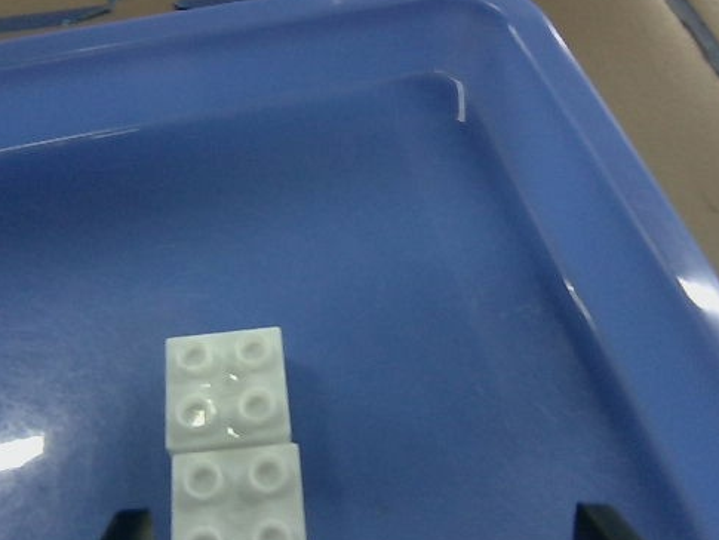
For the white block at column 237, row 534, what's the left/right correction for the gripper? left by 2.9 centimeters
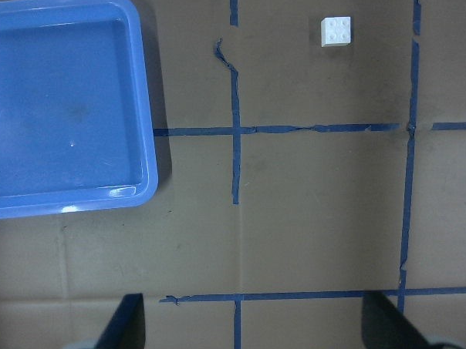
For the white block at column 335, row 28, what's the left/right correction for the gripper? right by 12.4 centimeters
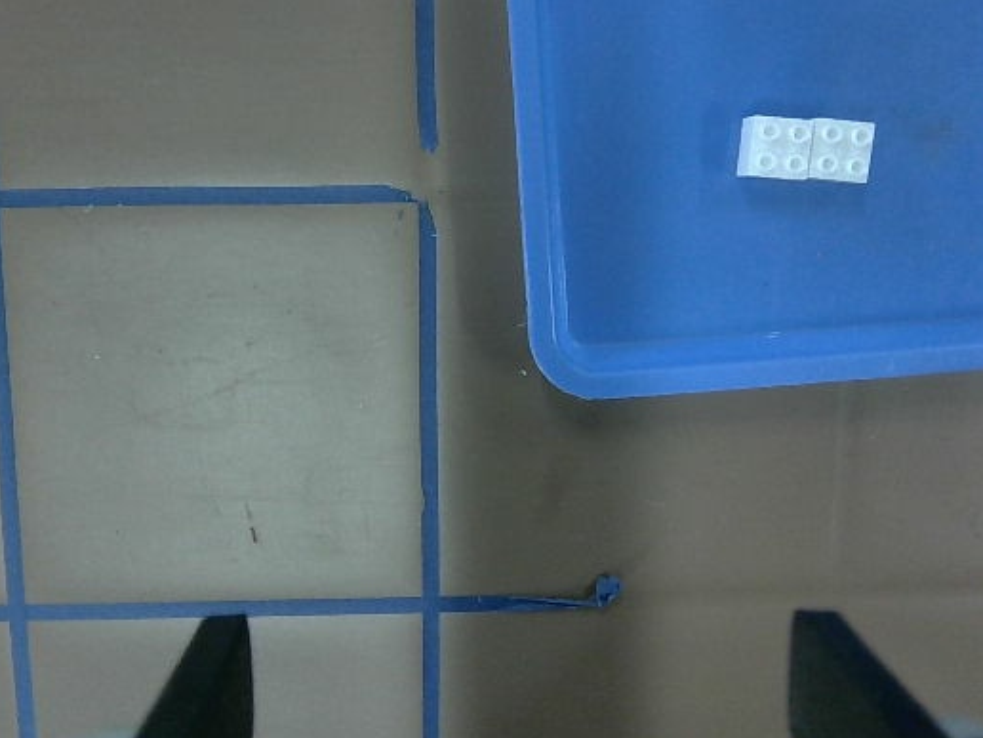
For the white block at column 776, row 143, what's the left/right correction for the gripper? right by 15.7 centimeters
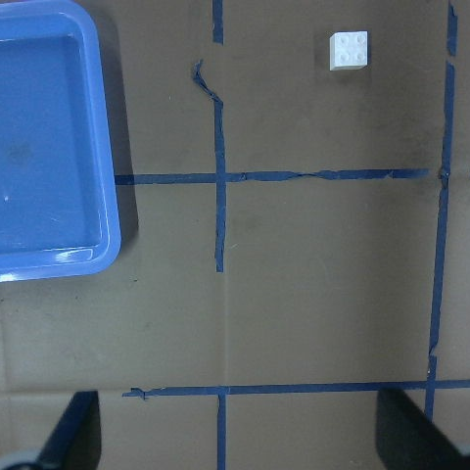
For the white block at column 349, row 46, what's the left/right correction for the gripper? right by 12.9 centimeters
